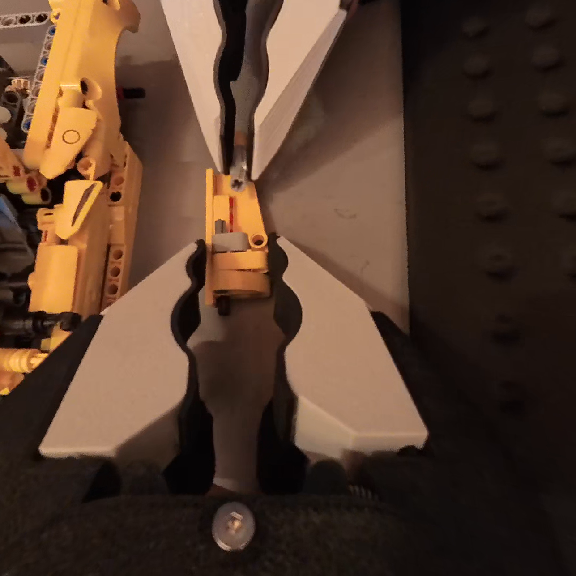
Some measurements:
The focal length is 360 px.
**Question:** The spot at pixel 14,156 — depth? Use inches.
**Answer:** Maybe 4.5 inches.

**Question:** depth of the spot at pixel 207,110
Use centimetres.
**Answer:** 13.3 centimetres, roughly.

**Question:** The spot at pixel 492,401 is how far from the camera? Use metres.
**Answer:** Looks like 0.125 metres.

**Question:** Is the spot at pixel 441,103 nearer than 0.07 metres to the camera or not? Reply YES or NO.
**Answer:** NO

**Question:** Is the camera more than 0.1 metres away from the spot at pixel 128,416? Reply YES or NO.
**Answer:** NO

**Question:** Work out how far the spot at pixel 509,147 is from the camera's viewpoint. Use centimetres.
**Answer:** Approximately 14.7 centimetres.

